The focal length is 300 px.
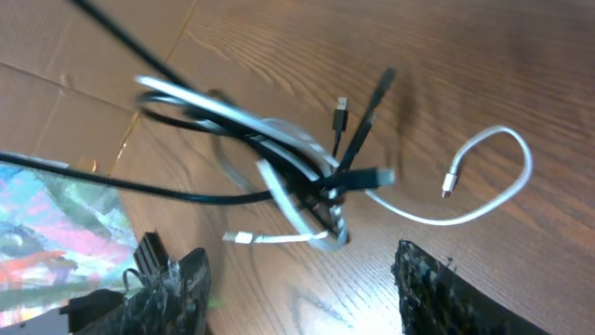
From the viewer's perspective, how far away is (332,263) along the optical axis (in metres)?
0.358

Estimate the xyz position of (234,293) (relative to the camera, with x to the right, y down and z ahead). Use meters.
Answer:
(-0.089, 0.188, 0.444)

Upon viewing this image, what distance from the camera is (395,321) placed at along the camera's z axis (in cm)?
29.8

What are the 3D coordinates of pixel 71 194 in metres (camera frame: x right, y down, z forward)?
(-0.636, 0.082, 0.849)

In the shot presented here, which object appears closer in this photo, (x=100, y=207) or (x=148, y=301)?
(x=148, y=301)

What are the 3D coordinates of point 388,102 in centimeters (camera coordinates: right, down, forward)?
(11.2, -7.6, 36.2)

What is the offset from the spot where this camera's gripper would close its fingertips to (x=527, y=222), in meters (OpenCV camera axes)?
(0.196, 0.013, 0.157)

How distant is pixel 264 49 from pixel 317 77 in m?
0.156

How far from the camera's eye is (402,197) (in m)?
0.324

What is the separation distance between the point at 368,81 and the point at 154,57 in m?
0.644

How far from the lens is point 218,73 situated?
2.048 ft

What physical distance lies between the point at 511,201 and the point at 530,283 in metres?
0.067

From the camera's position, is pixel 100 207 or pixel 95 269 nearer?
pixel 100 207

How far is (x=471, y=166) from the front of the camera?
289 millimetres

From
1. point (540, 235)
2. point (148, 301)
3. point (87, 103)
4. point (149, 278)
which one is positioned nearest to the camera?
point (148, 301)

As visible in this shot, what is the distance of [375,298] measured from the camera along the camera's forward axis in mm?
317

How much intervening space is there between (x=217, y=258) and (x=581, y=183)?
0.455 meters

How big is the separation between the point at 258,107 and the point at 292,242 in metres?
0.238

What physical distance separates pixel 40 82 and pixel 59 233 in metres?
0.454

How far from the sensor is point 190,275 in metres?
0.084

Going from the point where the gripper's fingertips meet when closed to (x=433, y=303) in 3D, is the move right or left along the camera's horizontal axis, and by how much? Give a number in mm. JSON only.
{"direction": "right", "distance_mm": 35}

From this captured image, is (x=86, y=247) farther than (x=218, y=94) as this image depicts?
Yes

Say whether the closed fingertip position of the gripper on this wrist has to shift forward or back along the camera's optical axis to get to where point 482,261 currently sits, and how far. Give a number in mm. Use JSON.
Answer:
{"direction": "forward", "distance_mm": 171}

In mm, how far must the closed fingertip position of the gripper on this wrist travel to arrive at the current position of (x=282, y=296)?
325

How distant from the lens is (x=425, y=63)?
34.4 centimetres

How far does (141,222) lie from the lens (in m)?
0.677

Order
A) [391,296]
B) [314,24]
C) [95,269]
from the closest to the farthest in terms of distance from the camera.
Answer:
[391,296] < [314,24] < [95,269]
